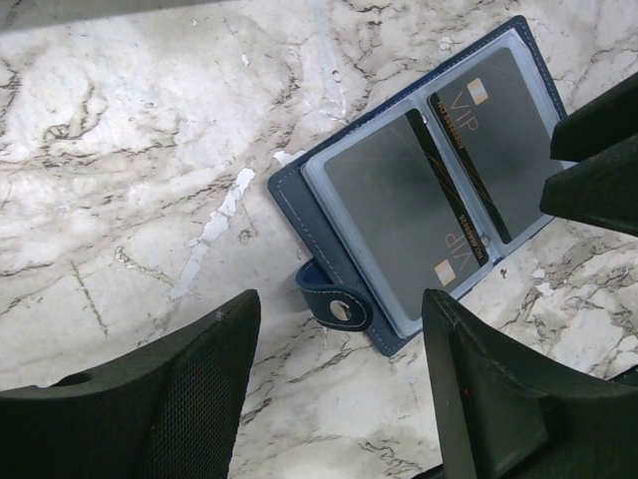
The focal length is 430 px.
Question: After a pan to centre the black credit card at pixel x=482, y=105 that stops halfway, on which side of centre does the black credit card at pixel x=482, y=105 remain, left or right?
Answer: right

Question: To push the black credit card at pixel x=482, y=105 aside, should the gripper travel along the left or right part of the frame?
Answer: right

